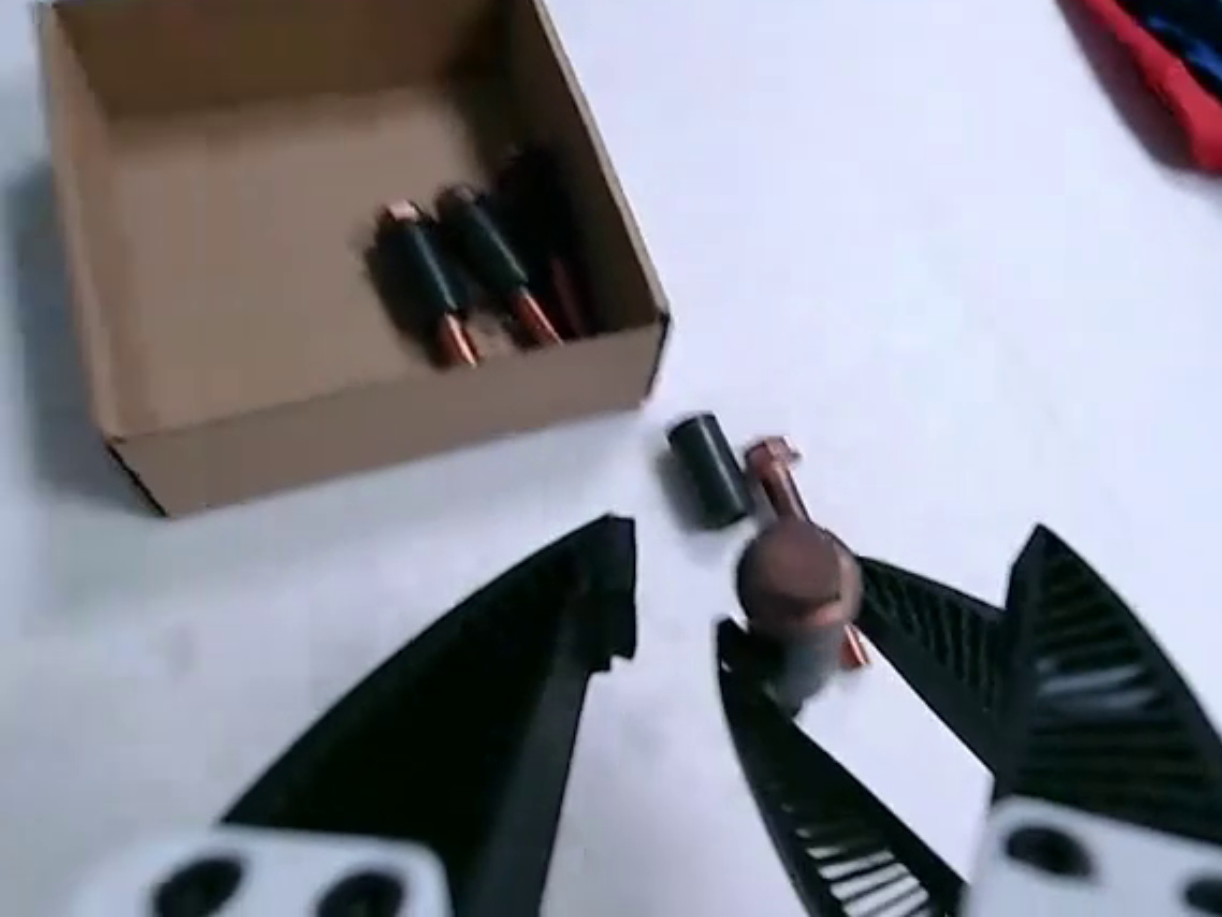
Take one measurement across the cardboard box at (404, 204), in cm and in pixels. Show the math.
Real size ≈ 14.9 cm
Edges: (70, 265), (611, 168)
Size in pixels = √((611 − 70)² + (265 − 168)²) = 550 px
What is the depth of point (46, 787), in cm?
24.1
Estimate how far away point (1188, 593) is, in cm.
32.5
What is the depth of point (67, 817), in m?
0.239
